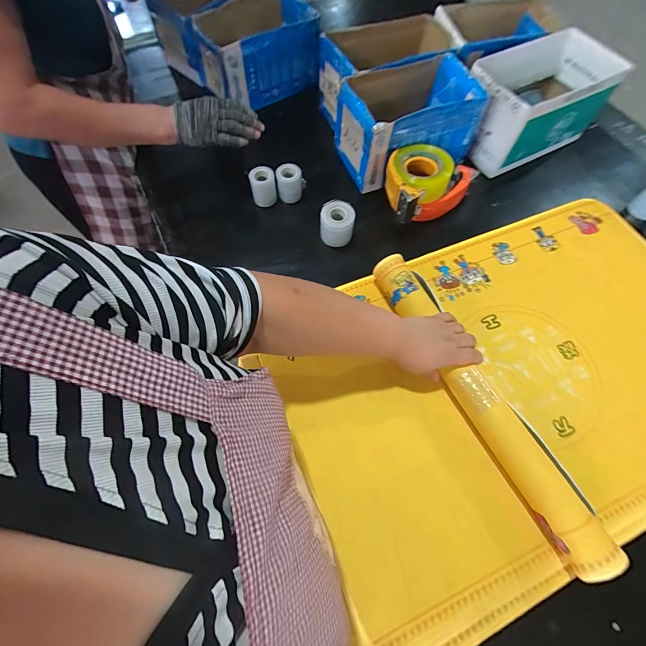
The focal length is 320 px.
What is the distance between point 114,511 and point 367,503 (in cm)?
38.3

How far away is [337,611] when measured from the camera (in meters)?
0.27

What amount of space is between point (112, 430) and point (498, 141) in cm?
84.9

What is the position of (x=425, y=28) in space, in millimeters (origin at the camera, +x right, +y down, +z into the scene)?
(241, -690, 758)

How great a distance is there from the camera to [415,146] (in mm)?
657

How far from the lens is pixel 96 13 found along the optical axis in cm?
65.2

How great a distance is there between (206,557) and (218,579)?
0.02 meters

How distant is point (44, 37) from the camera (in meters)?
0.55

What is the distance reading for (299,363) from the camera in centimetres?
54.1

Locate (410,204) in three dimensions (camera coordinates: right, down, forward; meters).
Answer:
(0.163, -0.220, 0.602)

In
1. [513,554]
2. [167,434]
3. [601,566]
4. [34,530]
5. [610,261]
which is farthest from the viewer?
[610,261]

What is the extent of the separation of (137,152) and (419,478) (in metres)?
0.87

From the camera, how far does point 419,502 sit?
472mm

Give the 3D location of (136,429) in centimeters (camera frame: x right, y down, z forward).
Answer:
(-11.0, 6.3, 19.1)

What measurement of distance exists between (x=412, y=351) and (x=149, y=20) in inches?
45.28

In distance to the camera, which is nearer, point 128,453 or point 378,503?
point 128,453

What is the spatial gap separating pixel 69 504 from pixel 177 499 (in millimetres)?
54

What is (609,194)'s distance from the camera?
0.79 meters

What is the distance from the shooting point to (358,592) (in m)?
0.42

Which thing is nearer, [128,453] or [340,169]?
[128,453]

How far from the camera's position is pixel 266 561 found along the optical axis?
0.22 metres

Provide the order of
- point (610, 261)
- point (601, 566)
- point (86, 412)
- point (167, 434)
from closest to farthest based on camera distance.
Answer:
point (86, 412), point (167, 434), point (601, 566), point (610, 261)

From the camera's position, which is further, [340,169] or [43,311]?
[340,169]
